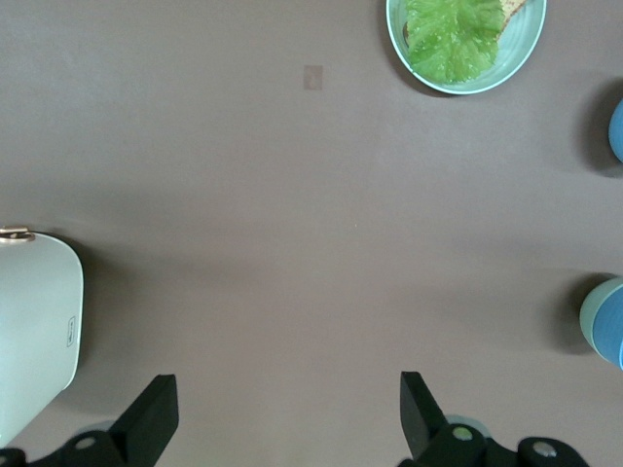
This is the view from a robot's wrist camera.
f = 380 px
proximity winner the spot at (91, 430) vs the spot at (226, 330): spot at (91, 430)
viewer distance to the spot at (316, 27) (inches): 18.3
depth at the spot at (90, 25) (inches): 17.5
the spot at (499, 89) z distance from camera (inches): 19.5
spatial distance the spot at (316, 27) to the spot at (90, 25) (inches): 10.7
